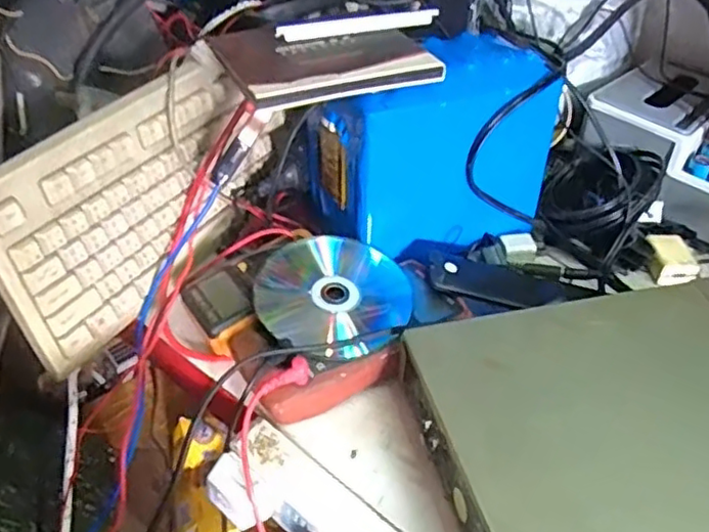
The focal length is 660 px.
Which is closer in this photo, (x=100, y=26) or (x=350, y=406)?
(x=350, y=406)

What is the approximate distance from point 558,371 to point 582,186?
26.6cm

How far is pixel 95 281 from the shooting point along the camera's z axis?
48.2cm

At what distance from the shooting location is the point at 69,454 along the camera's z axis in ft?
1.848

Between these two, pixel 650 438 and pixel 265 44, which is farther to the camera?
pixel 265 44

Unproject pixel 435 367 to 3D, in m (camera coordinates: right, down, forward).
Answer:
(0.053, 0.066, 0.425)

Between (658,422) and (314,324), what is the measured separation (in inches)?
11.40

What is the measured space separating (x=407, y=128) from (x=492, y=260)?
0.471ft

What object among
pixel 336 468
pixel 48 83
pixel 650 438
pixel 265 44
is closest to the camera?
pixel 650 438

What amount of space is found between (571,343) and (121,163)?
33.9 centimetres

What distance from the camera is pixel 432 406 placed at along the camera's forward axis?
407 mm

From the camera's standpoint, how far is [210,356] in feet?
1.635

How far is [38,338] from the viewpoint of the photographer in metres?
0.457

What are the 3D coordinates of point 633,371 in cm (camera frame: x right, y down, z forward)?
(18.3, 6.9, 42.0)

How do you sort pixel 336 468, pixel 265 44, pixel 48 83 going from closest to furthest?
pixel 336 468, pixel 265 44, pixel 48 83

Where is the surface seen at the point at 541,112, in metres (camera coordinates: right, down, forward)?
(0.152, -0.125, 0.525)

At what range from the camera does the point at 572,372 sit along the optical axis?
0.423m

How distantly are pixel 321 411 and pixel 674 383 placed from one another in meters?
0.235

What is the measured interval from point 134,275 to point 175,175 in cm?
8.4

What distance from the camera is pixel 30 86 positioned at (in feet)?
1.889

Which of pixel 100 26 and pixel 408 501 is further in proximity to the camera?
pixel 100 26

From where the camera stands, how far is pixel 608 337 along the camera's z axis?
0.442 m

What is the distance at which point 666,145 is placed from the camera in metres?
0.596
